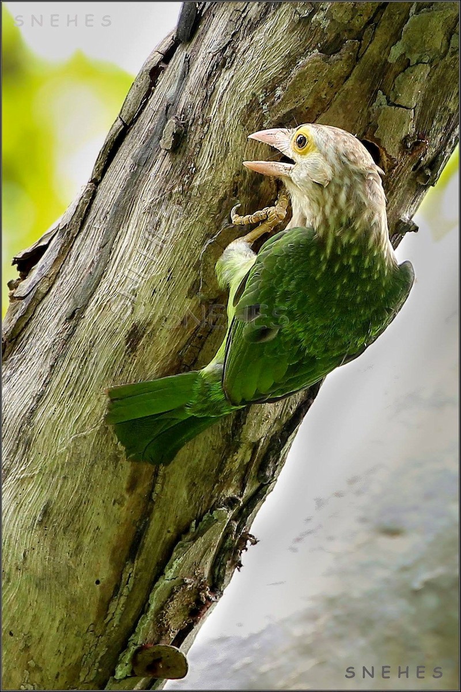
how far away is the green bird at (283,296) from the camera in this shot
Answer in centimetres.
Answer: 50 centimetres from the camera.
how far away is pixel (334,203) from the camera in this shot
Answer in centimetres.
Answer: 51 centimetres from the camera.
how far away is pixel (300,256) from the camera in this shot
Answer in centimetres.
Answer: 51 centimetres from the camera.
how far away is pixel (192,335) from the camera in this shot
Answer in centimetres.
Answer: 54 centimetres from the camera.
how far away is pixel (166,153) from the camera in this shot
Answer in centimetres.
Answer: 54 centimetres from the camera.
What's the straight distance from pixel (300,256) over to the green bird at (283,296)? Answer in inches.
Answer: I get 1 inch.
